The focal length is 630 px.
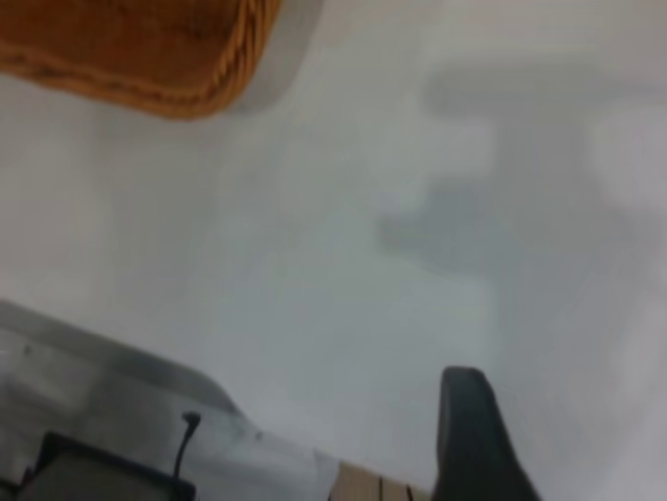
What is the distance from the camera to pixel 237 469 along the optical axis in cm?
69.0

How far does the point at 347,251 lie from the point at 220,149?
0.316ft

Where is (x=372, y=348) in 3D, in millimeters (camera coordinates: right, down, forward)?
(28, 57, 393)

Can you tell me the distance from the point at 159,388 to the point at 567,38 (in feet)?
1.71

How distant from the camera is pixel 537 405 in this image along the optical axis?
0.39m

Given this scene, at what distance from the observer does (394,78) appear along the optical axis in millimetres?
356

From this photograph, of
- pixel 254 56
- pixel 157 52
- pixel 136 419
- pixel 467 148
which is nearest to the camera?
pixel 254 56

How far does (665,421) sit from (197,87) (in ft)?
1.08

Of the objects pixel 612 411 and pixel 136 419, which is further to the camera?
pixel 136 419

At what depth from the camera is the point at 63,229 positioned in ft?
1.31

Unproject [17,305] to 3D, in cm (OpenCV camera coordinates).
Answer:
(-20.1, 3.2, 41.4)

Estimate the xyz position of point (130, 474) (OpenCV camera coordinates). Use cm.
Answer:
(-21.6, 24.0, 70.1)

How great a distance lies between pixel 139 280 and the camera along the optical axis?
0.40 meters

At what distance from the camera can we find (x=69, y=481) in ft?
2.25

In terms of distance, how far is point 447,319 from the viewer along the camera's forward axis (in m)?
0.38

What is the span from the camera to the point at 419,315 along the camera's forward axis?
15.16 inches

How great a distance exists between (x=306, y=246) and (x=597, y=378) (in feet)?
0.62

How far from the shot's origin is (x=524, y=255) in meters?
0.37

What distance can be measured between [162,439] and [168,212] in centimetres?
38.6

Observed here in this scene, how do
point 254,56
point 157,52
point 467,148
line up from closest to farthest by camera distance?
point 254,56
point 157,52
point 467,148

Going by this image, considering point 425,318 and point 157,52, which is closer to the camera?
point 157,52

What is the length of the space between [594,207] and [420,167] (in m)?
0.10

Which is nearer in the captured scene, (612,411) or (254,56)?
(254,56)
